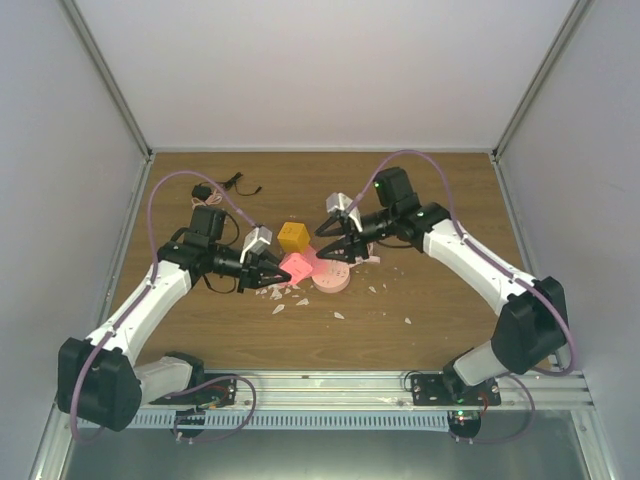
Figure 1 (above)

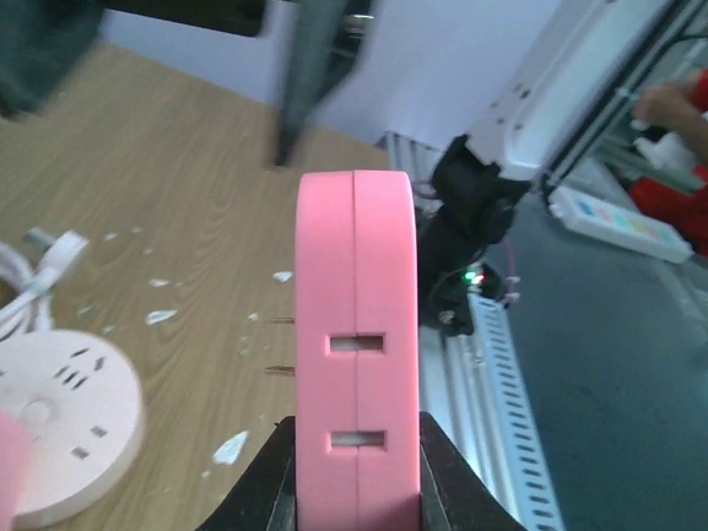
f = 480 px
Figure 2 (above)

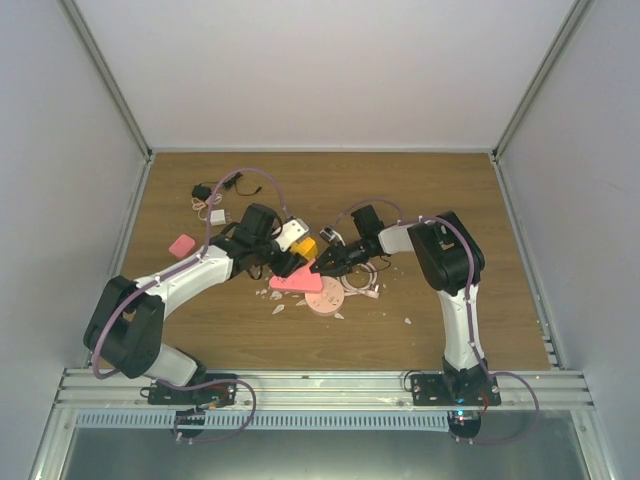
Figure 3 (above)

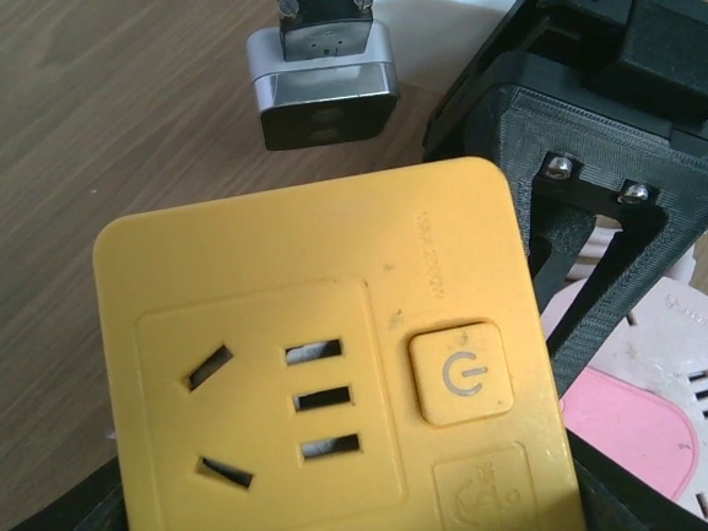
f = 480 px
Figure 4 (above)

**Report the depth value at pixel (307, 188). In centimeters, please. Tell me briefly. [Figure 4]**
6.9 cm or so.

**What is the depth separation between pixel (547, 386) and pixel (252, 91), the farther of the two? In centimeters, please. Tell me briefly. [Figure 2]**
It's 22.4 cm deeper.

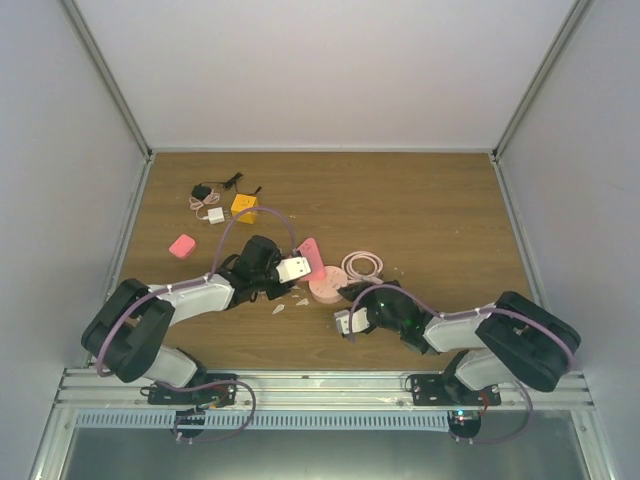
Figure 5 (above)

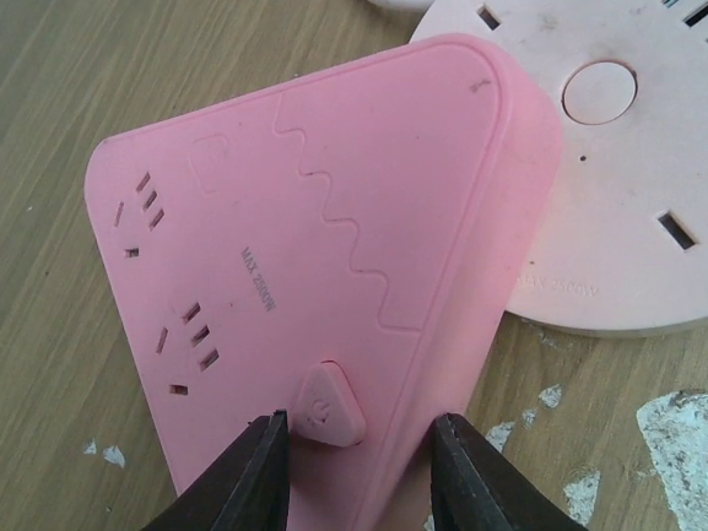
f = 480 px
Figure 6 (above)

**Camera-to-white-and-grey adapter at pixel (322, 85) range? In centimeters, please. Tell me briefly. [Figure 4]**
13.2 cm.

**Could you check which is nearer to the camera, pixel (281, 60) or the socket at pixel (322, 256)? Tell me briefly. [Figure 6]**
The socket at pixel (322, 256), I think.

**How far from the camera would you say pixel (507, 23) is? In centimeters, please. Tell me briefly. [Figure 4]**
Approximately 12.0 cm.

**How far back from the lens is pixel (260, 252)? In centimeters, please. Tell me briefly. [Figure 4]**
The camera is 6.7 cm from pixel (260, 252).

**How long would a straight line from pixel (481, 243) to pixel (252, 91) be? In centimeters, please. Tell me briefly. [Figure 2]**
About 42.7 cm.

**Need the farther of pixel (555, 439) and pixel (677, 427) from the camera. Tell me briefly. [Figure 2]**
Pixel (677, 427), it's more distant.

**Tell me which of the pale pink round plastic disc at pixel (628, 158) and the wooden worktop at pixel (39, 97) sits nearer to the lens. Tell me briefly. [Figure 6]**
Going with the pale pink round plastic disc.

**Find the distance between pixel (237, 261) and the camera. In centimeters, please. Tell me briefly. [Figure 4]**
About 6.7 cm from the camera.

